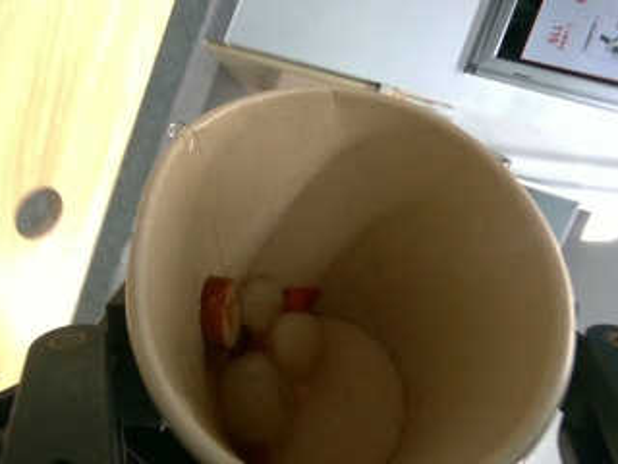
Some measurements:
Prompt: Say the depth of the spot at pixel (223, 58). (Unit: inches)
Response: 64.6 in

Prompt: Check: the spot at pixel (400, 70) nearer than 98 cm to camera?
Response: No

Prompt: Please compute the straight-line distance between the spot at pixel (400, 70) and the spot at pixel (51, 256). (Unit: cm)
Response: 129.2 cm

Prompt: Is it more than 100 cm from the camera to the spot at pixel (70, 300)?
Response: No

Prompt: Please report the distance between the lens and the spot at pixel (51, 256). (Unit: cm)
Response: 39.1 cm

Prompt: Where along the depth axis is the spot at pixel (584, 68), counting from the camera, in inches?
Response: 50.7 in

